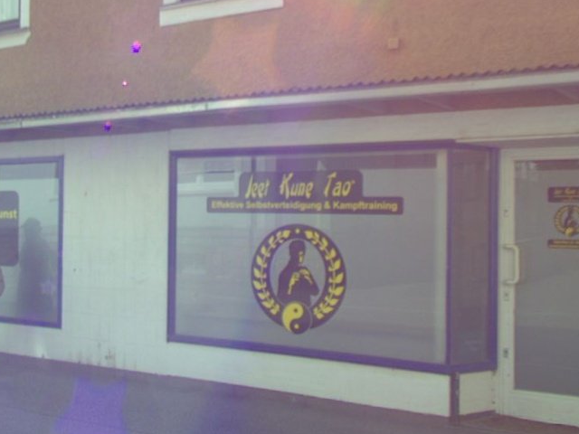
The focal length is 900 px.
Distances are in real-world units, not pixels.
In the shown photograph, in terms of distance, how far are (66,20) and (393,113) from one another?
3536 millimetres

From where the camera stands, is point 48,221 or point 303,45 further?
point 48,221

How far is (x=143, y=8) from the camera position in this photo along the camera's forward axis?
8.42 metres

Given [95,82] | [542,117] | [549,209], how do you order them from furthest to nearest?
[95,82] → [549,209] → [542,117]

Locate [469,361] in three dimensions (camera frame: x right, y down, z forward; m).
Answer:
(1.31, 1.07, 7.45)

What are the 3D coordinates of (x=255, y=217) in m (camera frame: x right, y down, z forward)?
(-0.31, 0.00, 7.97)

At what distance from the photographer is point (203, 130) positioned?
26.7ft

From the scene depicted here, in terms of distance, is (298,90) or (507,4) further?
(298,90)

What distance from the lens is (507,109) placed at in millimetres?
7038

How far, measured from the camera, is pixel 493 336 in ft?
24.9

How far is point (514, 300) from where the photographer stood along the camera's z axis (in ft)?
24.8

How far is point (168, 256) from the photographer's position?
327 inches

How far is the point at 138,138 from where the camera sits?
8.44m

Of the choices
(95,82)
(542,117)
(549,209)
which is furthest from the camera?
(95,82)

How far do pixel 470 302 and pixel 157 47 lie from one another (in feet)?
11.4

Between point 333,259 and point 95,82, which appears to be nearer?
point 333,259

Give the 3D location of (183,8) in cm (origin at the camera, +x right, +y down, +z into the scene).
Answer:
(-96, -185, 822)

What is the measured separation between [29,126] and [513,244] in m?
4.14

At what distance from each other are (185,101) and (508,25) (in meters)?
2.43

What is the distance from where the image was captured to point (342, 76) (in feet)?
24.9

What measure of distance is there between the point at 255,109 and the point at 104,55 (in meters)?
2.09

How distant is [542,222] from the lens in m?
7.49

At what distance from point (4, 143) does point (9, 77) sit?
69 cm
